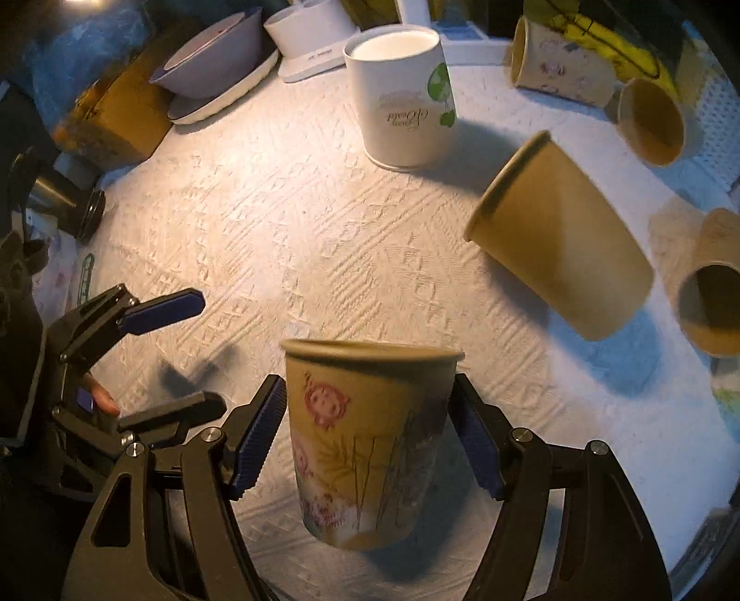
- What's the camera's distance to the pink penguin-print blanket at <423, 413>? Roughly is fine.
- Not in this picture.
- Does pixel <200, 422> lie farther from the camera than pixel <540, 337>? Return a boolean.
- False
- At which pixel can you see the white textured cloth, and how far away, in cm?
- <278, 208>, 19 centimeters
